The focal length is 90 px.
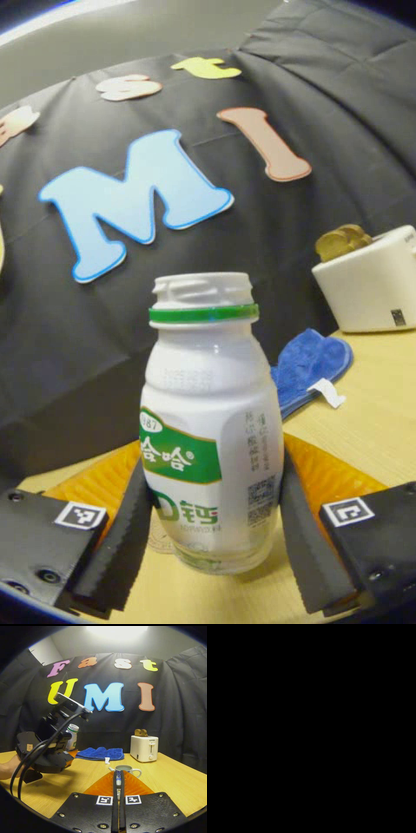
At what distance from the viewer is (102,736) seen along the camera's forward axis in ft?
2.449

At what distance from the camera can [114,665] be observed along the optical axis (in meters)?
0.795

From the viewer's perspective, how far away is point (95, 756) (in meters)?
0.540

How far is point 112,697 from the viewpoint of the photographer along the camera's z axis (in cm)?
74.2

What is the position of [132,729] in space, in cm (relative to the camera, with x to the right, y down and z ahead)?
(23.4, 0.3, 72.8)

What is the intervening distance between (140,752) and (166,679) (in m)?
0.912

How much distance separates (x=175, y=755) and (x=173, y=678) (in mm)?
890

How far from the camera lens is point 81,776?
31.8cm

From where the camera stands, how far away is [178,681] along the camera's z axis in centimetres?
55.2

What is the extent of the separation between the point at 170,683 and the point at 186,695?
26.8cm

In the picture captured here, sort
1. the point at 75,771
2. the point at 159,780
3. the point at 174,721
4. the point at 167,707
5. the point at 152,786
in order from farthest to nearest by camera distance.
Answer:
the point at 167,707
the point at 174,721
the point at 75,771
the point at 159,780
the point at 152,786

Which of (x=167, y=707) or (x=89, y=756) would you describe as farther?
(x=167, y=707)

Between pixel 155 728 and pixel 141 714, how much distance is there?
18.8 centimetres

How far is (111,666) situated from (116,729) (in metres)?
0.805

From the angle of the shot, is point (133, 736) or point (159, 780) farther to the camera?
point (133, 736)

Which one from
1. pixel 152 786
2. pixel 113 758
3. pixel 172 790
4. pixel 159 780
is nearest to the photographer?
pixel 172 790

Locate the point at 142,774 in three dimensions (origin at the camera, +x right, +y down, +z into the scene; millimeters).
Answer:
(157, 215, 313)

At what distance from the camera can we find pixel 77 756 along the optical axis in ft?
1.912

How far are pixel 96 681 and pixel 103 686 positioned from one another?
0.101 m

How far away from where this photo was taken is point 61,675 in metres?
0.828

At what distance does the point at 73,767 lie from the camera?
1.345 ft

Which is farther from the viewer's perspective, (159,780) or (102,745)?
(102,745)

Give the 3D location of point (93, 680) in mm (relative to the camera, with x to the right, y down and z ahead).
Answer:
(-117, -543, 787)
